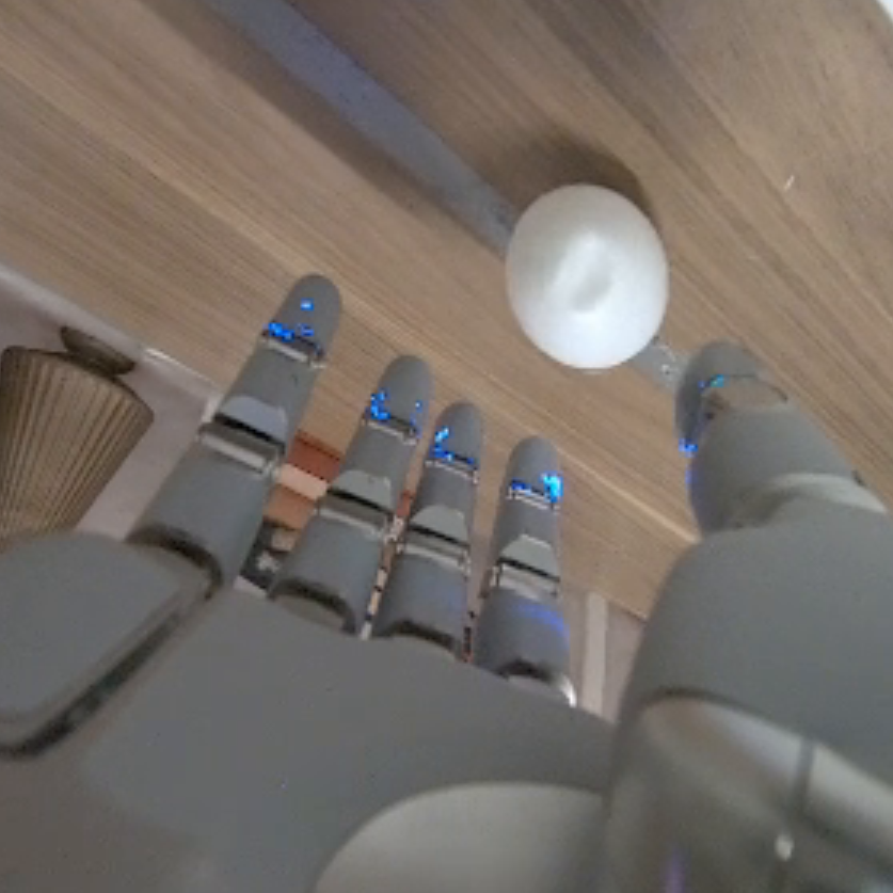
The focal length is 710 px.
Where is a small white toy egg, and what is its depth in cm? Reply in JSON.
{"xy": [587, 280], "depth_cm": 18.3}
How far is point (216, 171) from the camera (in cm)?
24.8
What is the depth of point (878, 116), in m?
0.159
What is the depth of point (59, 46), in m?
0.216
